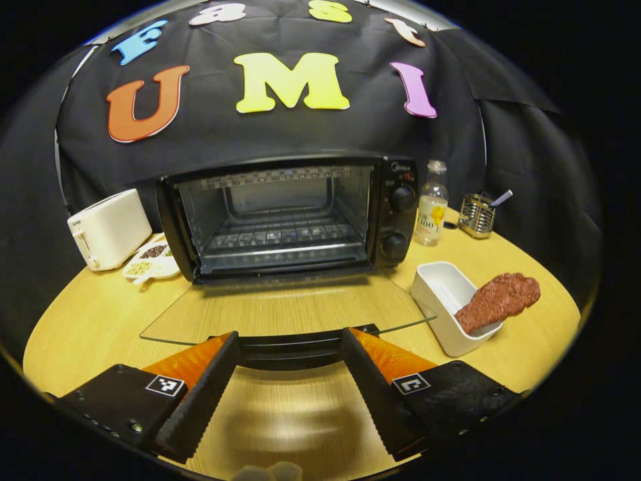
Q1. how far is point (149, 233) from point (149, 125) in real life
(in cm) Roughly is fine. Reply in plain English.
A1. The vector from point (149, 125) to point (149, 233) has a length of 37 cm.

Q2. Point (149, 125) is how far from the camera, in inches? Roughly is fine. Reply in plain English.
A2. Seen from the camera, point (149, 125) lies at a depth of 15 in.

